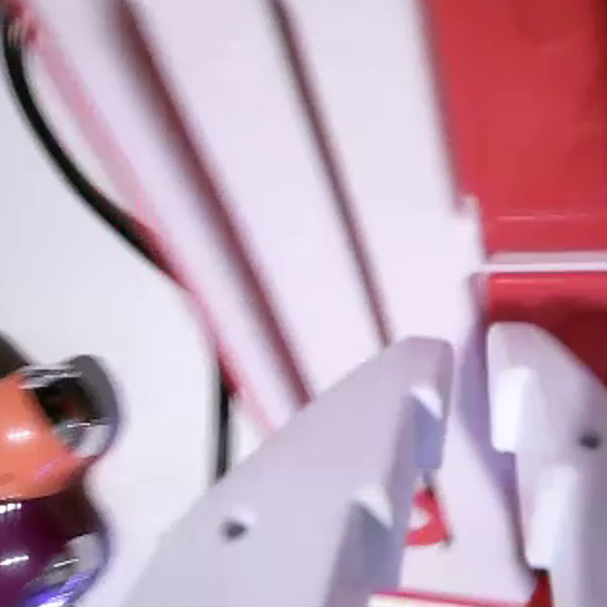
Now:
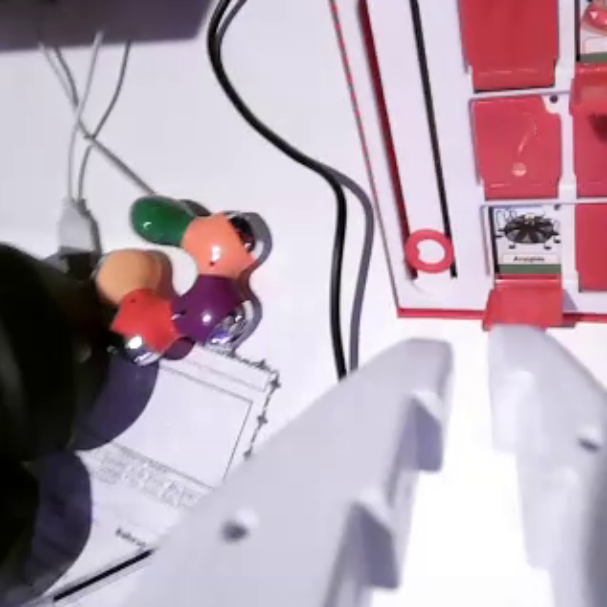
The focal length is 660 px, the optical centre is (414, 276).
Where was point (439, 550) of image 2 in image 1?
out of view
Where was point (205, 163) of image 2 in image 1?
[9, 264]
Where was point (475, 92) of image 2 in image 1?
[489, 260]
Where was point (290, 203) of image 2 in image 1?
[149, 344]
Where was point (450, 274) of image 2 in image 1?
[445, 545]
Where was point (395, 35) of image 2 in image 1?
[245, 111]
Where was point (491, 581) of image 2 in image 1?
out of view
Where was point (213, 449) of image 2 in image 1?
out of view
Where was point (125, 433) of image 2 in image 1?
out of view
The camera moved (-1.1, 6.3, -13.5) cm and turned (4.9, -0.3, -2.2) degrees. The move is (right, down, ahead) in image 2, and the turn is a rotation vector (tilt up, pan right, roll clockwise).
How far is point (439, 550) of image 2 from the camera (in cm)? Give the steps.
Match in image 1: out of view, so can't triangulate
Depth by eye ≈ 25.7 cm
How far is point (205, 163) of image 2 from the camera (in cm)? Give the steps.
Match in image 1: (9, 264)
Lens distortion: small
Corrected for the turn = (9, 264) rotated by (-4.9, 0.3, 2.2) degrees = (13, 305)
Parallax in x = 13 - 205 = -192 px
Pixels from centre = 13 - 414 = -401 px
Depth = (focal length × move right - pixels from centre × move ahead) / parallax = (660 × (-1.1) - (-401) × (-13.5)) / (-192) = (-726 - 5413.5) / (-192) = -6139.5 / (-192) = 32.0 cm
